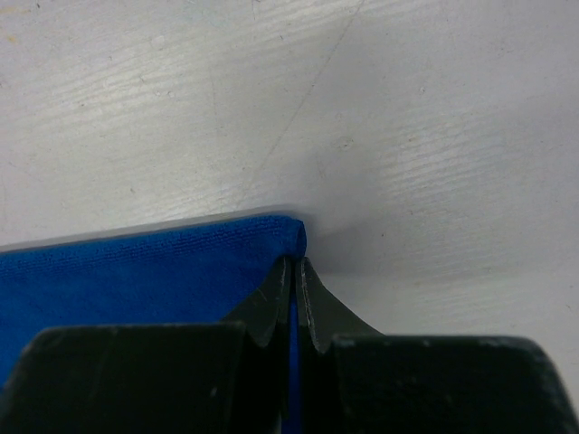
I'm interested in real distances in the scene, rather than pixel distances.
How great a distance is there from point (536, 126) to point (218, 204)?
117 millimetres

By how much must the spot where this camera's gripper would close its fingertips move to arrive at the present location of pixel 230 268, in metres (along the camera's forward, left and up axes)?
(0.004, 0.027, -0.002)

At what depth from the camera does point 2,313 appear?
17.9cm

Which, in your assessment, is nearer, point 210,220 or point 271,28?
point 271,28

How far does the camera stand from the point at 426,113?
0.120m

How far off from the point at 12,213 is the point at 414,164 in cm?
17.4

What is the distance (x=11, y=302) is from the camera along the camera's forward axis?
0.175m

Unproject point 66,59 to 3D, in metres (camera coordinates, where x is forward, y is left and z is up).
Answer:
(0.126, 0.083, 0.059)

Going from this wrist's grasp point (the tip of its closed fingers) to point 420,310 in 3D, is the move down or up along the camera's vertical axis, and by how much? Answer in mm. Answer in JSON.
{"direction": "down", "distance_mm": 20}

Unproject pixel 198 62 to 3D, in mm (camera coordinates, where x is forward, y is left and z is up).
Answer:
(122, 34, 55)

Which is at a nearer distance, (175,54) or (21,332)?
(175,54)

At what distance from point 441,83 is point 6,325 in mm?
232

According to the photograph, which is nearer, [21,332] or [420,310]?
[420,310]

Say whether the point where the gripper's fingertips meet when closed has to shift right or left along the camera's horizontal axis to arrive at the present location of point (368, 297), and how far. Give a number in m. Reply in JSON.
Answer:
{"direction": "right", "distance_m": 0.033}

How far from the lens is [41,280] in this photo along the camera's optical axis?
167mm

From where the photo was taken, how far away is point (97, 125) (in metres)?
0.136

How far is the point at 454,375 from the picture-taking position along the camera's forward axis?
3.1cm

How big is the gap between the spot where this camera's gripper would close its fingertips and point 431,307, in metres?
0.063

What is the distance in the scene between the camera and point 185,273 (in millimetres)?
157

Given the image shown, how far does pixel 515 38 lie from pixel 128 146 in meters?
0.138

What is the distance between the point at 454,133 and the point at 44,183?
0.164 m

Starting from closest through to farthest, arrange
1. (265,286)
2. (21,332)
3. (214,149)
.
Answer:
(265,286) < (214,149) < (21,332)

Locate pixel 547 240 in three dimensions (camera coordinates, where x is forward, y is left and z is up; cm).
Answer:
(13.4, -9.5, -0.7)

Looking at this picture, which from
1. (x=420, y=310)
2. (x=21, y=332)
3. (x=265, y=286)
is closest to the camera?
(x=265, y=286)

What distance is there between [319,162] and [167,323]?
10.9 centimetres

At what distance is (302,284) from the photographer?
0.360ft

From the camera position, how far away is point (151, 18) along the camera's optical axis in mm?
117
